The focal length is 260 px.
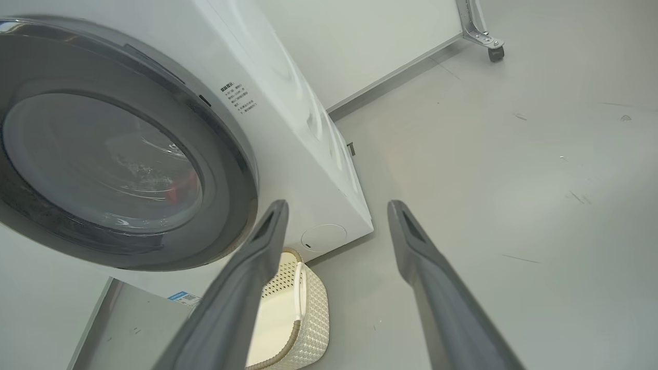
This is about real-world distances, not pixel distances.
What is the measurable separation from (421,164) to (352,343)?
19.10 inches

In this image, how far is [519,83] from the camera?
716 millimetres

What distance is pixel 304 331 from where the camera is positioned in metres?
0.427

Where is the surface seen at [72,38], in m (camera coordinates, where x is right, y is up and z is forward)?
(-0.286, 0.164, 0.276)

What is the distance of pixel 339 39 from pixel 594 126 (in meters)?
0.730

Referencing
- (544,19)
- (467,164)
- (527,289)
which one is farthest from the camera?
(544,19)

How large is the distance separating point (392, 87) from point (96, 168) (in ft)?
3.240

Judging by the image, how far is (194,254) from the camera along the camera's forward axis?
49.4 centimetres

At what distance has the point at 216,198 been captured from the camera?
1.397 ft

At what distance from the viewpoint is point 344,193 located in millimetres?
517

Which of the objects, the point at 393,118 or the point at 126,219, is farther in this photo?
the point at 393,118

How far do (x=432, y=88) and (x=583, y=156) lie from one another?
526mm

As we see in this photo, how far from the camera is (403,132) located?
0.840 meters

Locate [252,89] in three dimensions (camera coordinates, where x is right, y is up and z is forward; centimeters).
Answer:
(-10.9, 13.5, 36.8)

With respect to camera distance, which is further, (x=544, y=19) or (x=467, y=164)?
(x=544, y=19)

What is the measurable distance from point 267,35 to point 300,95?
0.481 feet

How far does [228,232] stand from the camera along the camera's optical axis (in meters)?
0.461

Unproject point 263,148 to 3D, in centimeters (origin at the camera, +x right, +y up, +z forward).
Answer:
(-10.9, 6.1, 42.2)

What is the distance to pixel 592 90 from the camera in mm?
576

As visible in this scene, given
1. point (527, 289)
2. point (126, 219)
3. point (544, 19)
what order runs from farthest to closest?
1. point (544, 19)
2. point (126, 219)
3. point (527, 289)

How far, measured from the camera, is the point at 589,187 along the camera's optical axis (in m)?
0.447

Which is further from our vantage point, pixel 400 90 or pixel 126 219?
pixel 400 90

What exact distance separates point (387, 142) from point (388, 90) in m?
0.331
